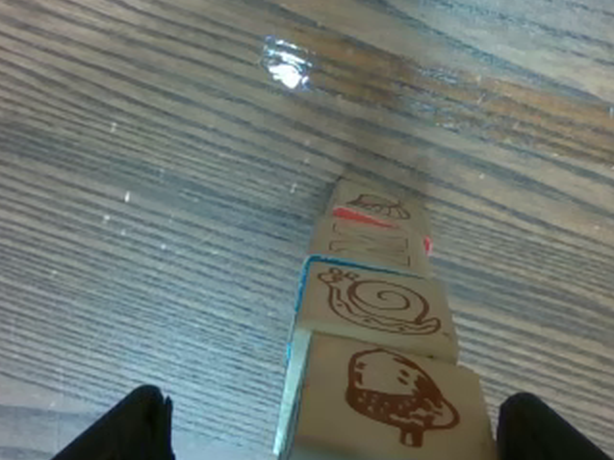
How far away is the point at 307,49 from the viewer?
186 mm

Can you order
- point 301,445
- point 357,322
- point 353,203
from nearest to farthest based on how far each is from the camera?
1. point 301,445
2. point 357,322
3. point 353,203

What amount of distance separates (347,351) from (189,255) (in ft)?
0.380

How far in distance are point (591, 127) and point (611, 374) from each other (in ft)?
0.285

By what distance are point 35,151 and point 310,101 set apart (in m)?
0.090

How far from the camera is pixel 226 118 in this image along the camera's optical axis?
19.5cm

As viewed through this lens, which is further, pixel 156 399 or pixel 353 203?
pixel 353 203

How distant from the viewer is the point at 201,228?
0.207 metres

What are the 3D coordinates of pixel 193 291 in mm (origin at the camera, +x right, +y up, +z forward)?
(-38, -20, 215)

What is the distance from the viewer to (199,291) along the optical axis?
0.704ft

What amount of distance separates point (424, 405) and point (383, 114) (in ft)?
0.369

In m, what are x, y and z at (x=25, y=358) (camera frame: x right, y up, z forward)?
(-0.098, -0.045, 0.229)

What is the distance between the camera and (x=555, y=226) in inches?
7.72

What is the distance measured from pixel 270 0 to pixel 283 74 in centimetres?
2.2

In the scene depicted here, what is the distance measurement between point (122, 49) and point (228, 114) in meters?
0.037

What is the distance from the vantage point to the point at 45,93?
19.7cm

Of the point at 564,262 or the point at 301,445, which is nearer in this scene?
the point at 301,445

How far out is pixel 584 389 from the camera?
21.4 cm

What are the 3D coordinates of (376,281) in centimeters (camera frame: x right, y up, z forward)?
(1.5, -1.1, 13.2)

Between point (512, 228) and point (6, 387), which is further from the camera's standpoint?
point (6, 387)

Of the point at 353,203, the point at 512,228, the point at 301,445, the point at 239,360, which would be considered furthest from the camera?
the point at 239,360

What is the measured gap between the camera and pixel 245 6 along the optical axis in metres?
0.184

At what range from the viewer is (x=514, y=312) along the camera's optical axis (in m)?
0.207
